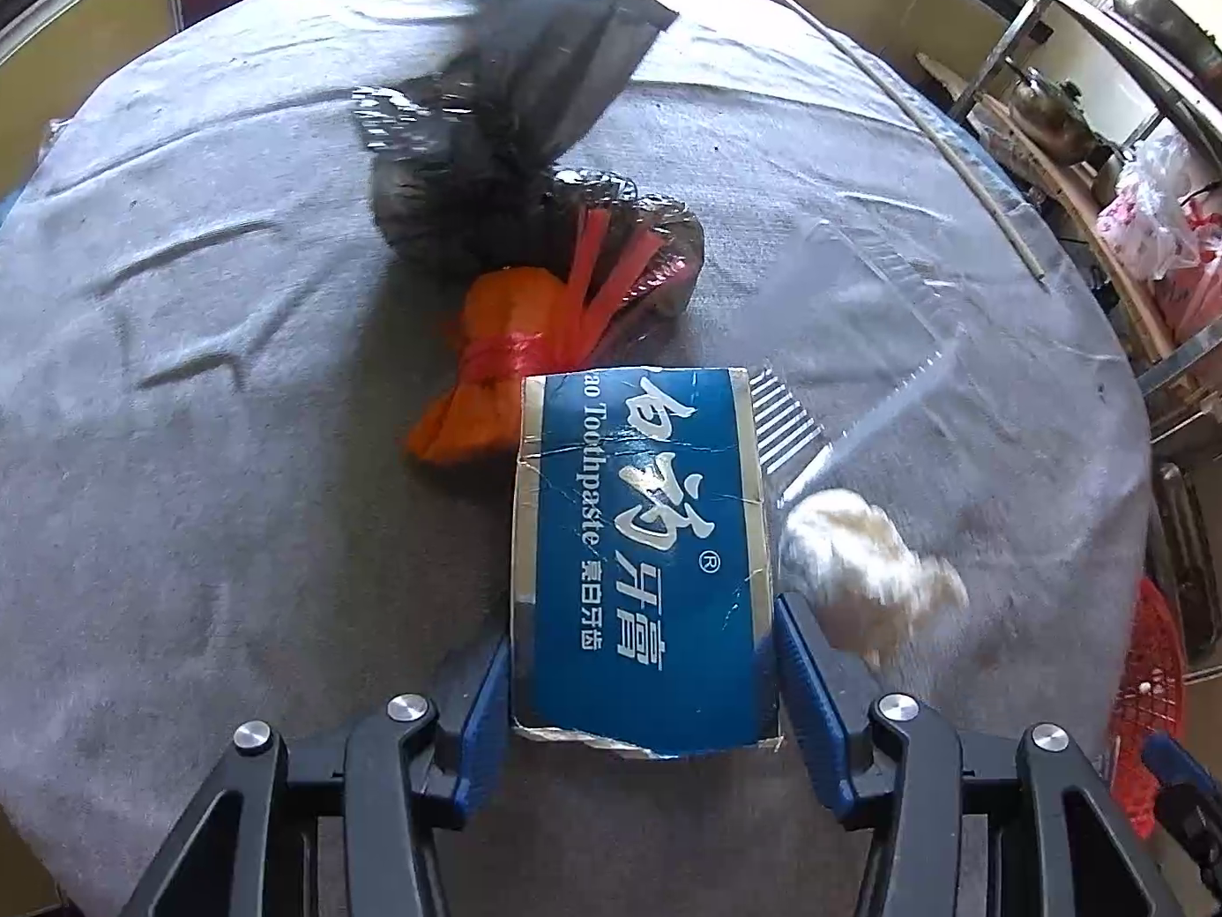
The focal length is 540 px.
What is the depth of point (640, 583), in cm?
10.4
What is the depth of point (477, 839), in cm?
11.4
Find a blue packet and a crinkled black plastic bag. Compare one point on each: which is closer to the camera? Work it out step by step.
Blue packet: at (639, 554), depth ~ 10.6 cm
Crinkled black plastic bag: at (468, 140), depth ~ 13.0 cm
Comparison: 10.6 < 13.0
Closer to the camera: blue packet
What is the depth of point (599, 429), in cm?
11.5
